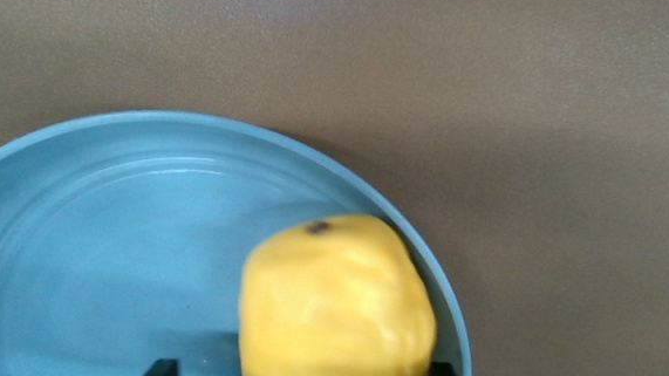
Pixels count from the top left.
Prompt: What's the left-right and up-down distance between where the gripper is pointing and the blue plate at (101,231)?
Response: 72 mm left, 52 mm up

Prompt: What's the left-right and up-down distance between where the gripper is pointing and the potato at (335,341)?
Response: 10 mm right, 28 mm up

